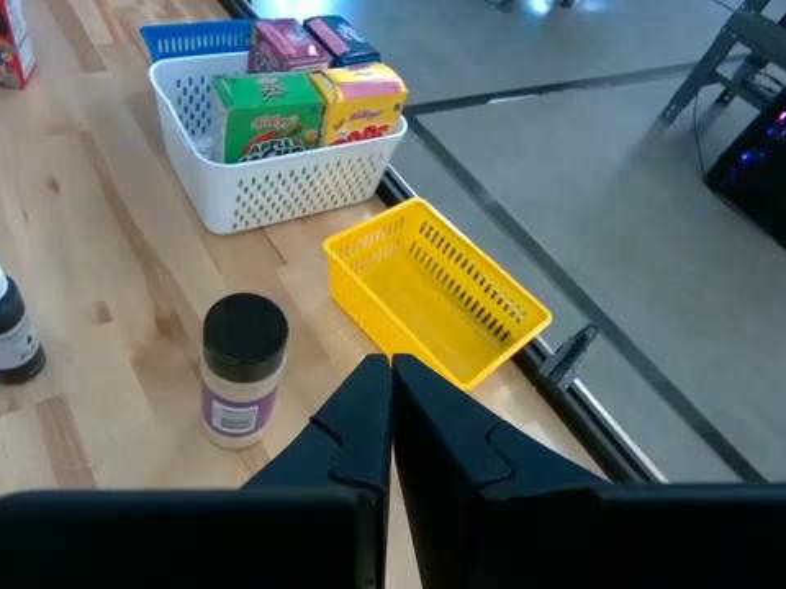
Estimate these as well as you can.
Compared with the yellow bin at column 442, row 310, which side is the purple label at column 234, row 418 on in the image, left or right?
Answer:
Left
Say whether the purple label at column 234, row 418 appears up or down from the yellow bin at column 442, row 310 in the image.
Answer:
Down
